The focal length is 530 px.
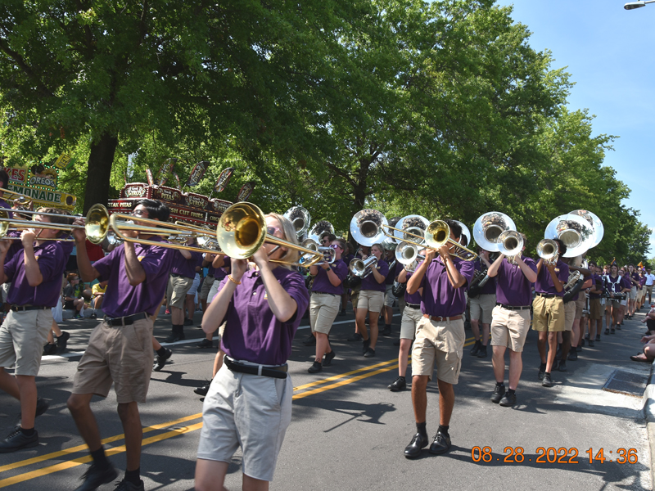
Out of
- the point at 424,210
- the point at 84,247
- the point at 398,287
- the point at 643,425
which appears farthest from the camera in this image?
the point at 424,210

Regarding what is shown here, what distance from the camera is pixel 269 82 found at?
456 inches

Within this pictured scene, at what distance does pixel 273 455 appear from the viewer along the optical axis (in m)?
2.65

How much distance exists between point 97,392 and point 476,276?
7742mm

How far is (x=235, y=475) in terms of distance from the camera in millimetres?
4050

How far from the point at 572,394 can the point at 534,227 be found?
2062cm

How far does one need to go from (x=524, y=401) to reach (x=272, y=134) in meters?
7.35

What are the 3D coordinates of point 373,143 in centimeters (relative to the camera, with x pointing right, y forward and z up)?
(161, 1851, 354)

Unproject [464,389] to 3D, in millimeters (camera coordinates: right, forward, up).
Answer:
(1814, 7035, -1911)

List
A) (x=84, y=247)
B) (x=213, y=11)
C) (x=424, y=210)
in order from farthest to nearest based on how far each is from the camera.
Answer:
(x=424, y=210)
(x=213, y=11)
(x=84, y=247)

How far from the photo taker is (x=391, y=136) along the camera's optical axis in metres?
16.0

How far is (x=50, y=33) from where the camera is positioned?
9.59m

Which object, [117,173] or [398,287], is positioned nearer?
[398,287]

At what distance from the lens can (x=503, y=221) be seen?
7167 mm

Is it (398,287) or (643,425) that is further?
(398,287)

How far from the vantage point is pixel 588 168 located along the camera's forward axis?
33716mm

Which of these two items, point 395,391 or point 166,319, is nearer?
point 395,391

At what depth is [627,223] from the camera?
5564 cm

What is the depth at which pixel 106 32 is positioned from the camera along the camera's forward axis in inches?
418

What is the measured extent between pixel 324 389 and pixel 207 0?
822 centimetres

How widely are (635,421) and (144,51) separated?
404 inches

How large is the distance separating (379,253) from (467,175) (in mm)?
10926

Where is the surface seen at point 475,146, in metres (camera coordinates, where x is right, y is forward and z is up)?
(5.67, 20.41, 3.82)
